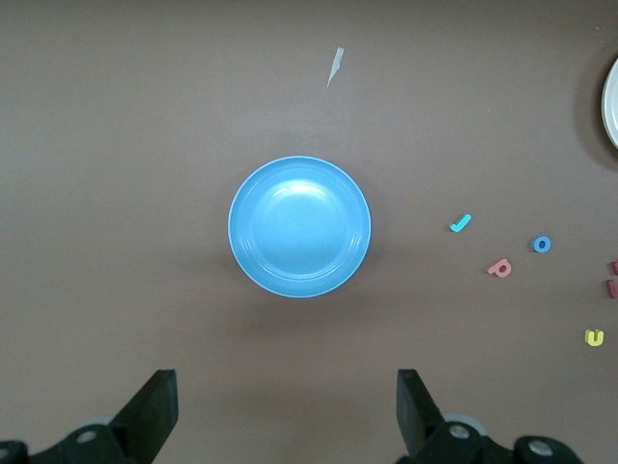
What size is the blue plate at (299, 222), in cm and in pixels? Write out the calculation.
Physical size ≈ 19.7 cm
Edges: (228, 226), (370, 226)
Size in the image = 370 − 228 = 142 px
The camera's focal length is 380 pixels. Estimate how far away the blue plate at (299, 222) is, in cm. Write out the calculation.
Distance = focal length × physical size / size in the image = 380 × 19.7 / 142 = 52.7 cm
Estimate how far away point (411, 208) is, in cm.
54.3
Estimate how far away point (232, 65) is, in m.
0.512
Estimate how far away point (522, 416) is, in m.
0.589
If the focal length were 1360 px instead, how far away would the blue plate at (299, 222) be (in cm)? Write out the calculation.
Distance = focal length × physical size / size in the image = 1360 × 19.7 / 142 = 188.7 cm
